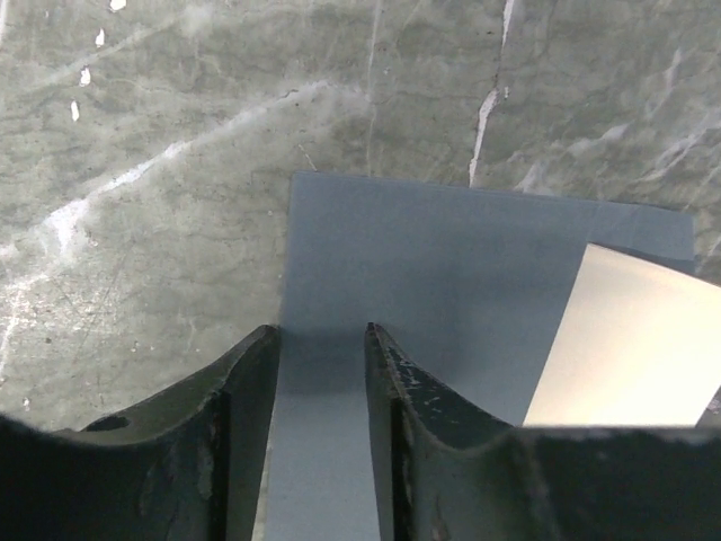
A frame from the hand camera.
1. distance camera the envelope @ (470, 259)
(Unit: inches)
~6.0 inches.
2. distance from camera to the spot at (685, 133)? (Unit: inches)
~5.9 inches.
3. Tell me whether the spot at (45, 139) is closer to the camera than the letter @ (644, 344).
Yes.
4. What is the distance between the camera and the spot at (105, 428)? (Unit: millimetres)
~68 millimetres.
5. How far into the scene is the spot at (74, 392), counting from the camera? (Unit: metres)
~0.147 metres.
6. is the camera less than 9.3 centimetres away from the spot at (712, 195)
No.
